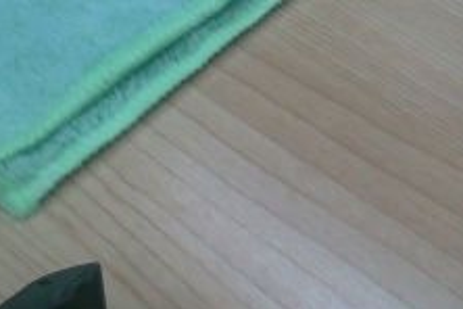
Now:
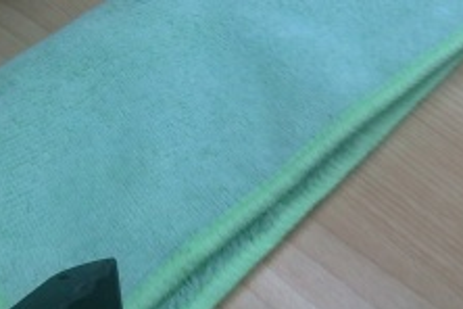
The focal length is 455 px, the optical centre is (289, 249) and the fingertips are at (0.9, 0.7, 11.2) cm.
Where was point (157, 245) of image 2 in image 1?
[78, 56]
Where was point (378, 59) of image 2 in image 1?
out of view
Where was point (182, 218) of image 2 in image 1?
[106, 34]
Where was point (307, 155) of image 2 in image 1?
out of view
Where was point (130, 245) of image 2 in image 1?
[52, 59]
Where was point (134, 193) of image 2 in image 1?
[58, 15]
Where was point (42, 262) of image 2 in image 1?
out of view
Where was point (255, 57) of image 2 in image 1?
out of view
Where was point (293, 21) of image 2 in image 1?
out of view
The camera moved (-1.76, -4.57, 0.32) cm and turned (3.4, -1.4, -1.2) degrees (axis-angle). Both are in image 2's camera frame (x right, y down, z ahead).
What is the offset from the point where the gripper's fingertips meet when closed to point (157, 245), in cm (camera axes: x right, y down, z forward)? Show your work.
Match in image 1: (78, 56)
Lens distortion: small
Without the rotation = (78, 56) rotated by (-3.4, 1.4, 1.2) degrees = (100, 85)
Shift in y = 85 − 245 = -160 px
Pixels from centre = 85 − 249 = -164 px
Depth = (focal length × move down − pixels from centre × move ahead) / shift = (455 × (-4.57) − (-164) × 0.32) / (-160) = (-2079.35 − (-52.48)) / (-160) = -2026.87 / (-160) = 12.7 cm
Right of the camera = (x − centre x) × depth / focal length = (157 − 289) × 12.7 / 455 = -3.7 cm
Down from the camera = (y − centre y) × depth / focal length = (245 − 249) × 12.7 / 455 = -0.1 cm
Offset = (right, down, depth) − fingertips = (-3.7, -0.1, 12.7) − (0.9, 0.7, 11.2) = (-4.6, -0.8, 1.5) cm
Between the fingers? no
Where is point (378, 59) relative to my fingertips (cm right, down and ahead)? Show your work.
Match in image 1: out of view, so can't triangulate
Estimated depth ≈ 16.0 cm
Right of the camera = (x − centre x) × depth / focal length = (378 − 289) × 16.0 / 455 = 3.1 cm
Down from the camera = (y − centre y) × depth / focal length = (59 − 249) × 16.0 / 455 = -6.7 cm
Offset = (right, down, depth) − fingertips = (3.1, -6.7, 16.0) − (0.9, 0.7, 11.2) = (2.2, -7.4, 4.8) cm
Between the fingers? no
